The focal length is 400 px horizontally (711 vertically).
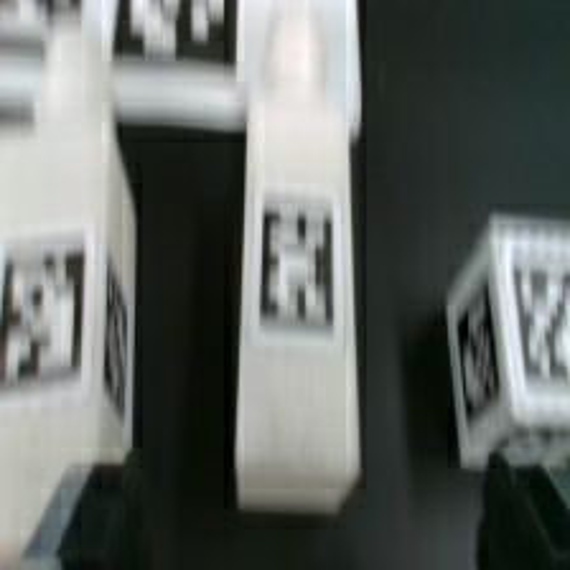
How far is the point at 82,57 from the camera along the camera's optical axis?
12.5 cm

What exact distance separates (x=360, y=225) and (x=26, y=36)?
0.134m

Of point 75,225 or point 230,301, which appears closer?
point 75,225

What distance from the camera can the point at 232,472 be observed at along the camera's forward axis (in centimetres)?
12.4

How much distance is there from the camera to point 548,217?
6.16 inches

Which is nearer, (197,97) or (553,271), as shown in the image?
(553,271)

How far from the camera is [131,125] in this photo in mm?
150

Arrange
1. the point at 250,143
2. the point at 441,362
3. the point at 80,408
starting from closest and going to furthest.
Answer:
the point at 80,408 < the point at 250,143 < the point at 441,362

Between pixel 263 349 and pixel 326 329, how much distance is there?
0.017 meters

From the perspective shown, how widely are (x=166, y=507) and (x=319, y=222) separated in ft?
0.216

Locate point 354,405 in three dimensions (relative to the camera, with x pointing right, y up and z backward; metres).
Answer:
(0.017, -0.018, -0.102)

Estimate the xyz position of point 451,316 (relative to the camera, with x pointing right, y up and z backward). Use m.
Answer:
(0.056, -0.007, -0.139)

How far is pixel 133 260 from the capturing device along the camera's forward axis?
134mm

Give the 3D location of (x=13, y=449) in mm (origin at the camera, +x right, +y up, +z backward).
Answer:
(-64, -22, -93)

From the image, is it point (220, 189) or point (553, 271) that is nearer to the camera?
point (553, 271)

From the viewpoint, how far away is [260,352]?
10.3 centimetres

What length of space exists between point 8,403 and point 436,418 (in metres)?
0.122

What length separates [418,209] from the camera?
0.499ft

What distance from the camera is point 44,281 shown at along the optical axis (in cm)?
10.4

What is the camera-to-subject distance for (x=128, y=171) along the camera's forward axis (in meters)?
0.146

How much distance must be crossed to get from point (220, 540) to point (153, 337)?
43 millimetres

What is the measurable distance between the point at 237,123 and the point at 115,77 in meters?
0.047

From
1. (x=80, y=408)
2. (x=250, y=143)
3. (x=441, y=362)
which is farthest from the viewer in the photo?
(x=441, y=362)
